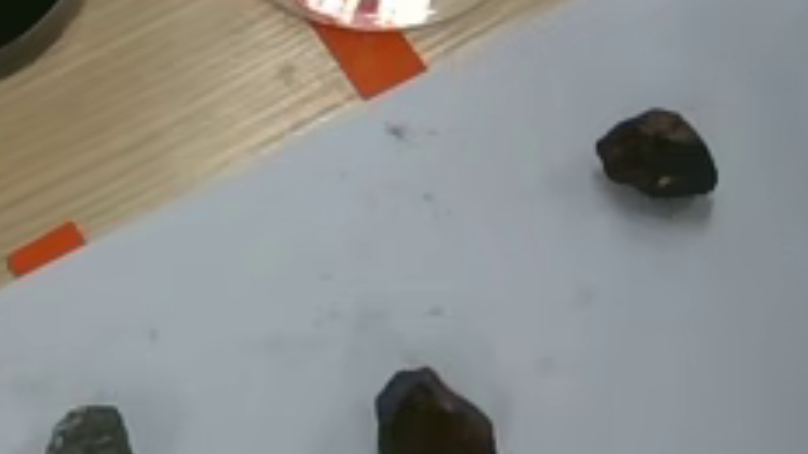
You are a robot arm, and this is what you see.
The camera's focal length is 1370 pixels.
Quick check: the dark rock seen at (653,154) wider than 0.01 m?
yes
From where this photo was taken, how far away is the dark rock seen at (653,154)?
0.330 m
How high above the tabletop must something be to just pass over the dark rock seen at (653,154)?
0.020 m
